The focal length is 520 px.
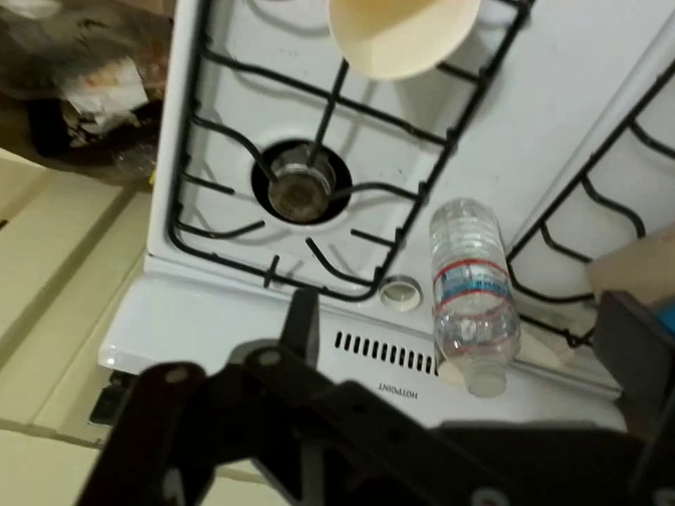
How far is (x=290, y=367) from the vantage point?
112 millimetres

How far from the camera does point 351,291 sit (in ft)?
1.912

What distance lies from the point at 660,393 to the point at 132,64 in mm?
670

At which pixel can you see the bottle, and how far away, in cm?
(474, 298), 37.0 cm

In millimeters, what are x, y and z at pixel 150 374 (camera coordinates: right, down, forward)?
(-39, 25, 109)

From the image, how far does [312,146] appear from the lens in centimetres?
48.9

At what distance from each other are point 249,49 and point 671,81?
0.338 metres

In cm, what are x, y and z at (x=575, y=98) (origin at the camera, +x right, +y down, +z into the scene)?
(19.4, -12.6, 41.3)

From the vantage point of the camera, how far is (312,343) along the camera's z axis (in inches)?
5.19

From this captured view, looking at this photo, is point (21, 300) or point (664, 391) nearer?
point (664, 391)

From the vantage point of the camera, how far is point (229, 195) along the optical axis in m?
0.531

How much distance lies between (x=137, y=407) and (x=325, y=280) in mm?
484

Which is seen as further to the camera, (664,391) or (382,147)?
(382,147)

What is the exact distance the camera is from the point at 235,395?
0.112 meters

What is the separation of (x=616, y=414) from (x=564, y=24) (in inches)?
18.75

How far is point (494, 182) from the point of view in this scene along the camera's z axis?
1.543 feet

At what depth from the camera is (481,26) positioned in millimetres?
392

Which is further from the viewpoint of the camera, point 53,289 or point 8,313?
point 53,289
